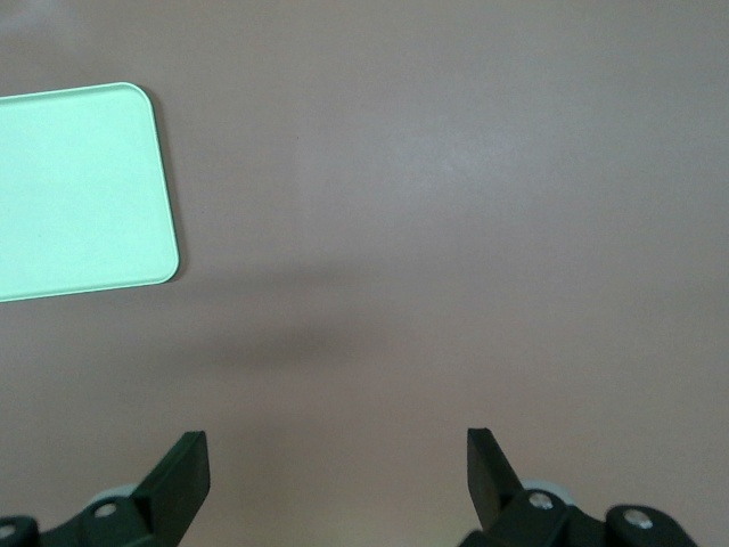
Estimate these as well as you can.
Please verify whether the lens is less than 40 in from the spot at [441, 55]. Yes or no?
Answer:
yes
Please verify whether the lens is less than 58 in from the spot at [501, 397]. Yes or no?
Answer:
yes
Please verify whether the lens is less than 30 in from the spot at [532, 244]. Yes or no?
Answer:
yes
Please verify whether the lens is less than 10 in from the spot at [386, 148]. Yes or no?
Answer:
no
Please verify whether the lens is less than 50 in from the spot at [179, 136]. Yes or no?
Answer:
yes
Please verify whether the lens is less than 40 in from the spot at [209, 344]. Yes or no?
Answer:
yes
